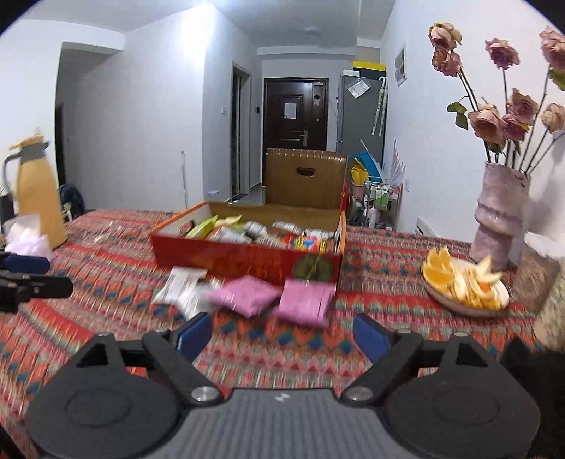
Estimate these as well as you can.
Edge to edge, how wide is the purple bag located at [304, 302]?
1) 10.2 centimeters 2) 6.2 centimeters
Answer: 2
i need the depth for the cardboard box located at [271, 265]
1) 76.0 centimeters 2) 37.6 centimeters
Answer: 2
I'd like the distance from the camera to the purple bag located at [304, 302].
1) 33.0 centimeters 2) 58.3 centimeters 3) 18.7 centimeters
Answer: 1
